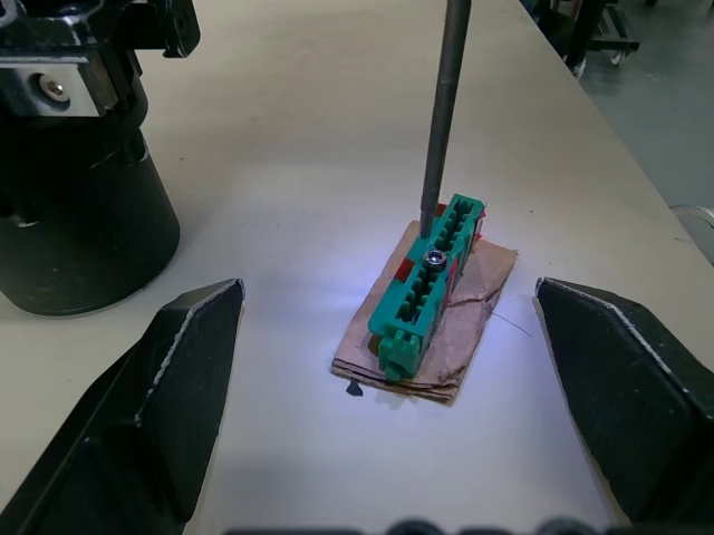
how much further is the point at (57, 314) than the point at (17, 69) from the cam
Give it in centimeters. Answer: 3.9 cm.
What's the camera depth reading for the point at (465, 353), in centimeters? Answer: 9.4 cm.
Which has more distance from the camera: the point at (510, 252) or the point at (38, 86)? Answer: The point at (510, 252).
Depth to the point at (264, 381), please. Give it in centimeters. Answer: 9.2 cm.
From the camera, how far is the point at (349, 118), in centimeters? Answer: 16.4 cm.
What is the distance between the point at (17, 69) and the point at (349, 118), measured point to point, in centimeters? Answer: 11.2 cm.
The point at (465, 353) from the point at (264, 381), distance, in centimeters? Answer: 4.3 cm.
